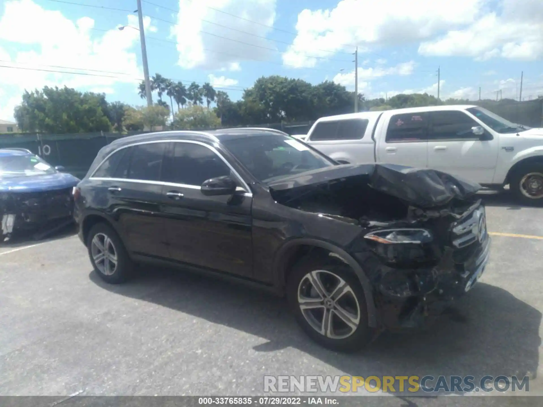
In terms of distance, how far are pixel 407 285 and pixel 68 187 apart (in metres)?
7.67

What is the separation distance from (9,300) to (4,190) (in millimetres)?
3647

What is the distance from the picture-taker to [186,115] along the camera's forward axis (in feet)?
164

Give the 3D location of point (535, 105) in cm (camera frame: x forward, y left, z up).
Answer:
(2302, -1305, 482)

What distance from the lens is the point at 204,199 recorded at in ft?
14.8

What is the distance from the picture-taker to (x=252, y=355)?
379 centimetres

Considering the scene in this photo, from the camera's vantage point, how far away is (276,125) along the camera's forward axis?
23797 millimetres

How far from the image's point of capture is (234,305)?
481 cm

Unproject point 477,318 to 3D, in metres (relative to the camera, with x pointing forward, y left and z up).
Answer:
(4.11, -1.82, -1.01)

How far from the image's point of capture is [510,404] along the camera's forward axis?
2982mm

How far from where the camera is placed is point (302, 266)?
12.5ft

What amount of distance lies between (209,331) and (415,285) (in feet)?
6.43

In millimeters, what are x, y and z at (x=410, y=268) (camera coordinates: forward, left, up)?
(3320, -988, -464)

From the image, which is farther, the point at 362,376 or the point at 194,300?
the point at 194,300

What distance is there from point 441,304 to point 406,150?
639cm

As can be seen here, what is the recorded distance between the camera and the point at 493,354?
3.52 meters

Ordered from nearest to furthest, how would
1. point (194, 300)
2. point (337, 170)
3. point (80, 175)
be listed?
point (337, 170) → point (194, 300) → point (80, 175)

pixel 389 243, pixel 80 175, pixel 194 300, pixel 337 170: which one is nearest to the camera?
pixel 389 243

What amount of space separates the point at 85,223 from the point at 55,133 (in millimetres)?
63365

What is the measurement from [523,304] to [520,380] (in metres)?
1.32

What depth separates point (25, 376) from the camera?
3.75 meters

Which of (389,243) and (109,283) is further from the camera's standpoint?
(109,283)

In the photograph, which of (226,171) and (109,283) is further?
(109,283)
